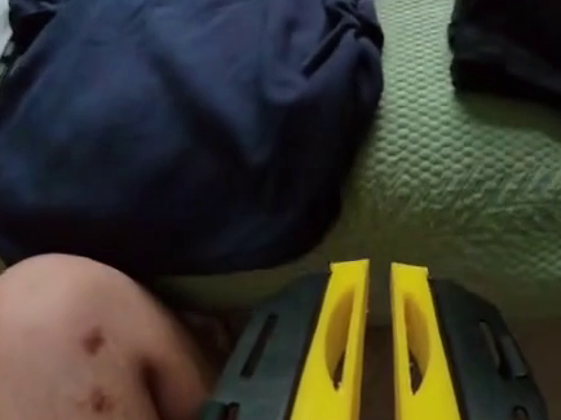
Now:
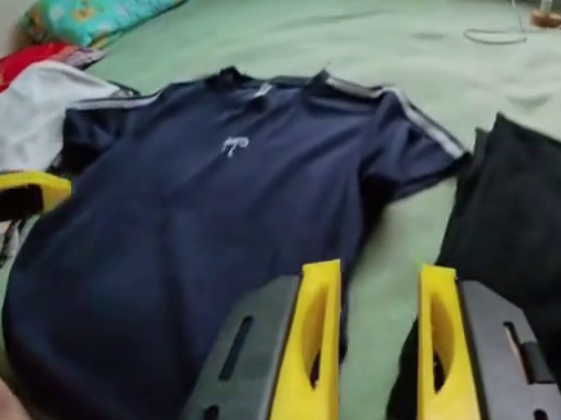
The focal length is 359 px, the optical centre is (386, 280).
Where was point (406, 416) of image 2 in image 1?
[476, 79]
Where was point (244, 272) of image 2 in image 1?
[243, 19]
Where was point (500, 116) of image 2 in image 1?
out of view
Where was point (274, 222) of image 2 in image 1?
out of view
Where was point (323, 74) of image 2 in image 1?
out of view
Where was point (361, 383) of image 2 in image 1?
[410, 68]
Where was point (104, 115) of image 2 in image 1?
out of view
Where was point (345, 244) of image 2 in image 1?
out of view
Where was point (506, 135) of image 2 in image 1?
out of view
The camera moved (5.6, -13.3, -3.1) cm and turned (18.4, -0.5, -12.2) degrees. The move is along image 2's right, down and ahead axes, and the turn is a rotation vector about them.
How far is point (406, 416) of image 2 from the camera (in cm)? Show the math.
In image 1: (476, 79)
Lens distortion: too large to triangulate
Estimated depth: about 23.9 cm
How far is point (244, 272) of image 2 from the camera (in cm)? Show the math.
In image 1: (243, 19)
Lens distortion: too large to triangulate
Estimated depth: about 31.3 cm
